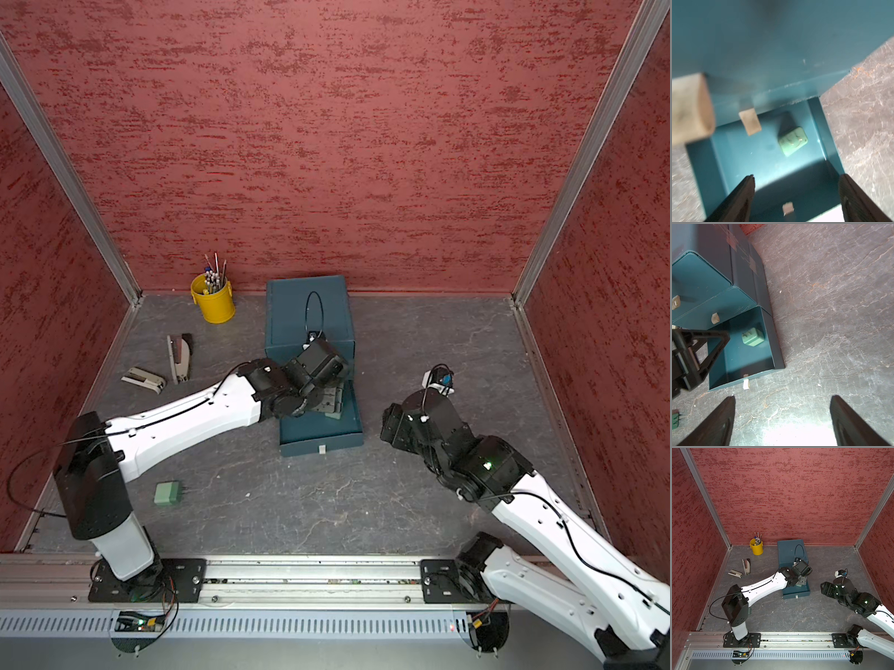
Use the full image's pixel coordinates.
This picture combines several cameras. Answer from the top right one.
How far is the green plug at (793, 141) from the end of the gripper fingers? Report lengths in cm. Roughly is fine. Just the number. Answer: 8
